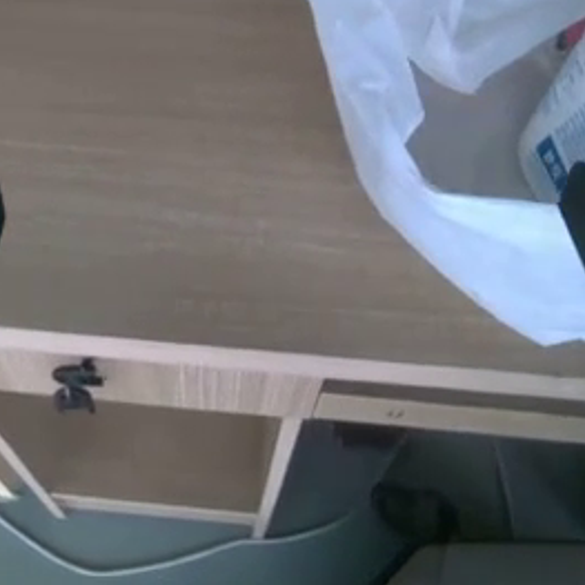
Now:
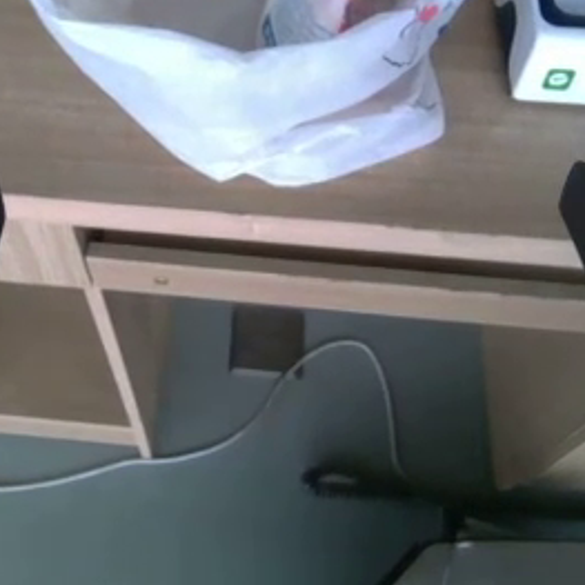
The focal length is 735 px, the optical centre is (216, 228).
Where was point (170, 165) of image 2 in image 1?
[464, 316]
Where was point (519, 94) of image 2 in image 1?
out of view
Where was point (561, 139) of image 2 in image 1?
out of view
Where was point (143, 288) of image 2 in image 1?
[369, 418]
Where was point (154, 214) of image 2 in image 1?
[454, 376]
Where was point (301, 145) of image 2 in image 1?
out of view
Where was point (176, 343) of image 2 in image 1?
hidden
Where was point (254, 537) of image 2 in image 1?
out of view
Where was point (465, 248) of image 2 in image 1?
out of view
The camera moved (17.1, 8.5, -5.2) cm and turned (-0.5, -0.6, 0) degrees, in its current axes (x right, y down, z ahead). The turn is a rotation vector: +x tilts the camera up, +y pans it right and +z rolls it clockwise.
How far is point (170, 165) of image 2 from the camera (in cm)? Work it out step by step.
Match in image 1: (464, 316)
Lens distortion: small
Without the rotation = (464, 316) rotated by (0.5, 0.6, 0) degrees = (472, 310)
Parallax in x = 472 - 170 = 302 px
Pixels from centre = 472 - 216 = 256 px
Depth = (focal length * move right - pixels from centre * move ahead) / parallax = (735 * 17.1 - 256 * (-5.2)) / 302 = (12568.5 - (-1331.2)) / 302 = 13899.7 / 302 = 46.0 cm
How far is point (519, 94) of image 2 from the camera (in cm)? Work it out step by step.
Match in image 1: out of view, so can't triangulate
Estimated depth ~ 48.6 cm
